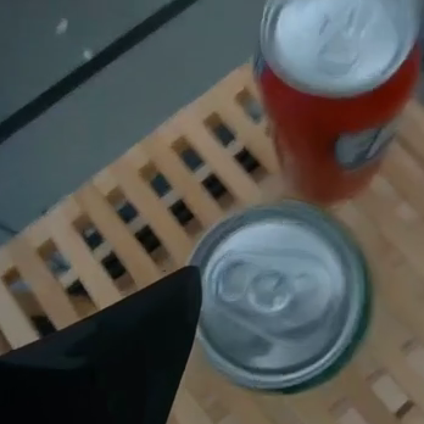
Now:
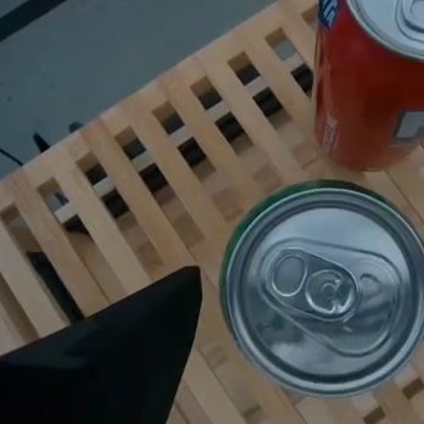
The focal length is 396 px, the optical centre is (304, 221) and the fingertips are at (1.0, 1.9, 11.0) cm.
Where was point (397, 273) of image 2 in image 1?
[329, 269]
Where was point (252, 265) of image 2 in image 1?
[208, 279]
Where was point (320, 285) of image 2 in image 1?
[261, 288]
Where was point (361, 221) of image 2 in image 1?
[294, 229]
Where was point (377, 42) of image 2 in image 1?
[300, 86]
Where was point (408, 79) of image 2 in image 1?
[336, 112]
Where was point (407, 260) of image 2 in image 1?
[336, 257]
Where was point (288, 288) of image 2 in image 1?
[233, 294]
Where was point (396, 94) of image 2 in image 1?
[330, 126]
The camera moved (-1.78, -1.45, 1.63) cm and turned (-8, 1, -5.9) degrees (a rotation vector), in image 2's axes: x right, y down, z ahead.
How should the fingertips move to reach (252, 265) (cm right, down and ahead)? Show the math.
In image 1: (208, 279)
Lens distortion: small
Corrected for the turn = (208, 279) rotated by (8, -1, 5.9) degrees = (199, 213)
Parallax in x = 199 - 252 = -53 px
Pixels from centre = 199 - 304 = -105 px
Depth = (focal length * move right - pixels from centre * move ahead) / parallax = (396 * (-1.78) - (-105) * 1.63) / (-53) = (-704.88 - (-171.15)) / (-53) = -533.73 / (-53) = 10.1 cm
Right of the camera = (x - centre x) * depth / focal length = (252 - 304) * 10.1 / 396 = -1.3 cm
Down from the camera = (y - centre y) * depth / focal length = (265 - 221) * 10.1 / 396 = 1.1 cm
From the fingertips = (right, down, depth) - fingertips = (-1.3, 1.1, 10.1) - (1.0, 1.9, 11.0) = (-2.3, -0.8, -0.9) cm
Would the fingertips close on that exact spot? maybe
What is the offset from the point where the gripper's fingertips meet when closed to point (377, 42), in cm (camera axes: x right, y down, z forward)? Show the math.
In image 1: (300, 86)
Lens distortion: small
Corrected for the turn = (300, 86) rotated by (8, -1, 5.9) degrees = (310, 21)
Parallax in x = 310 - 377 = -67 px
Pixels from centre = 310 - 304 = 6 px
Depth = (focal length * move right - pixels from centre * move ahead) / parallax = (396 * (-1.78) - 6 * 1.63) / (-67) = (-704.88 - 9.78) / (-67) = -714.66 / (-67) = 10.7 cm
Right of the camera = (x - centre x) * depth / focal length = (377 - 304) * 10.7 / 396 = 2.0 cm
Down from the camera = (y - centre y) * depth / focal length = (42 - 221) * 10.7 / 396 = -4.8 cm
From the fingertips = (right, down, depth) - fingertips = (2.0, -4.8, 10.7) - (1.0, 1.9, 11.0) = (1.0, -6.7, -0.3) cm
Would the fingertips close on that exact spot? no
